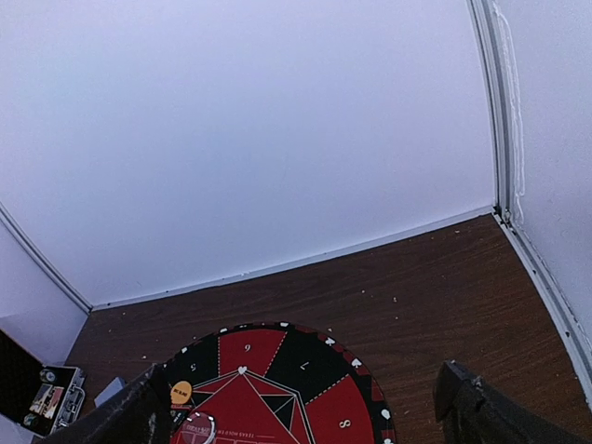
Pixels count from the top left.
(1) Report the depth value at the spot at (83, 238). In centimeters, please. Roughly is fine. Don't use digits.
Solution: sixty-nine centimetres
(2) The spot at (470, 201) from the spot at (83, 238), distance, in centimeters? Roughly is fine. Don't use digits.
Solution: ninety centimetres
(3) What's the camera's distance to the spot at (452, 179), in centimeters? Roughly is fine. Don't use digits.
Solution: fifty-two centimetres
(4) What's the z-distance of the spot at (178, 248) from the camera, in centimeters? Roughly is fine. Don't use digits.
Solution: sixty-seven centimetres
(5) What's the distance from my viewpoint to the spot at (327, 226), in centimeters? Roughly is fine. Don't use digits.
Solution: sixty centimetres
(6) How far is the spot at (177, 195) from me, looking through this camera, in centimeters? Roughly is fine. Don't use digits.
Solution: fifty-nine centimetres
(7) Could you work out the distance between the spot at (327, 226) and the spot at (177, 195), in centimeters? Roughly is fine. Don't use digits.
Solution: thirty centimetres
